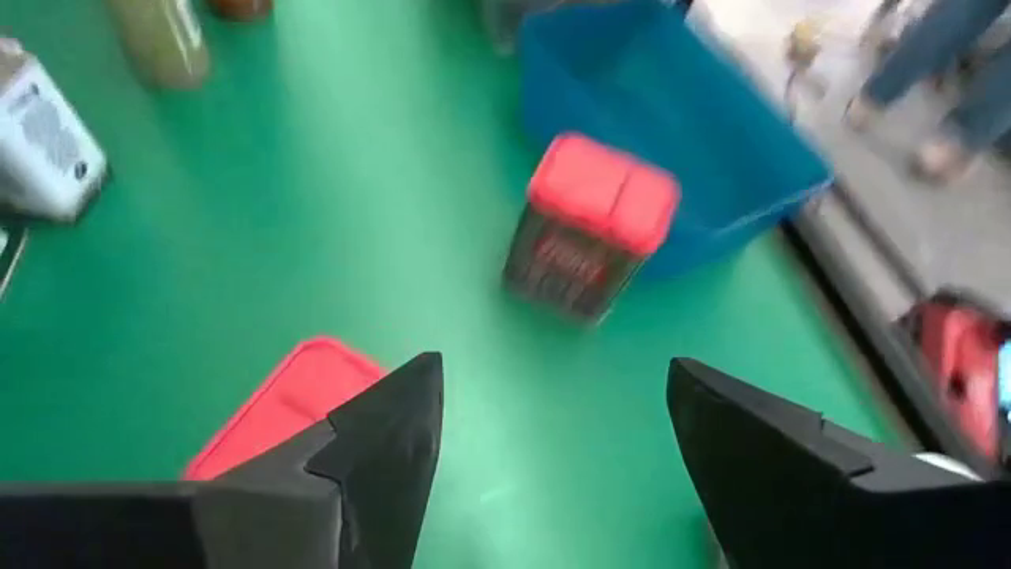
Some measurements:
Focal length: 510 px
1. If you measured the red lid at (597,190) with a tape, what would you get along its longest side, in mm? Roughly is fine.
about 64mm
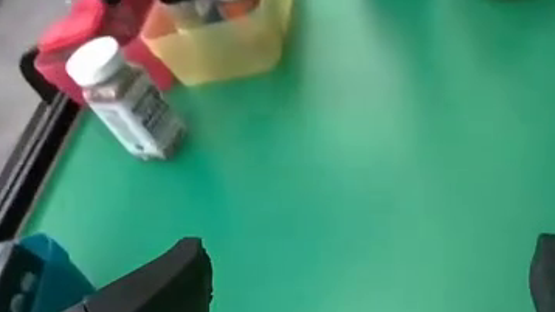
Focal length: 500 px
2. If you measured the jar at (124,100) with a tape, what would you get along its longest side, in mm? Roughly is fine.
about 113mm
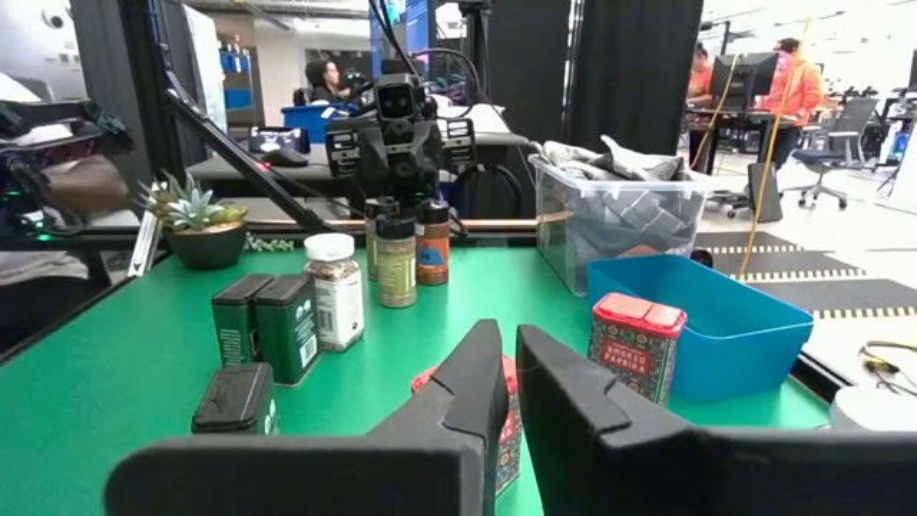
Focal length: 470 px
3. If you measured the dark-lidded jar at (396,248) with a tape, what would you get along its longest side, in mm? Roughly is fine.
about 109mm
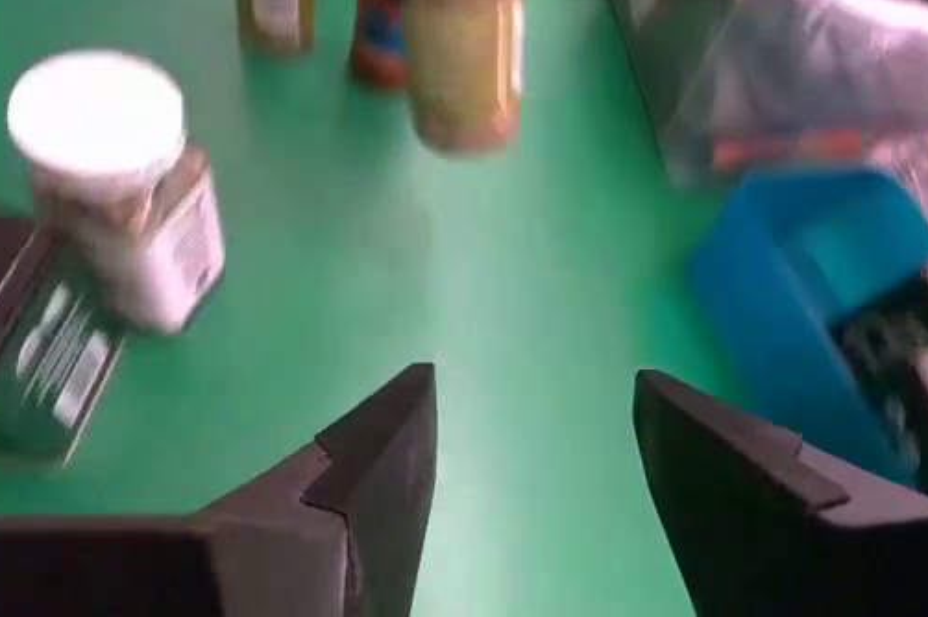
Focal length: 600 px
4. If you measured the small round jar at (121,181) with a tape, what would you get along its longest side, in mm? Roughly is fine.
about 110mm
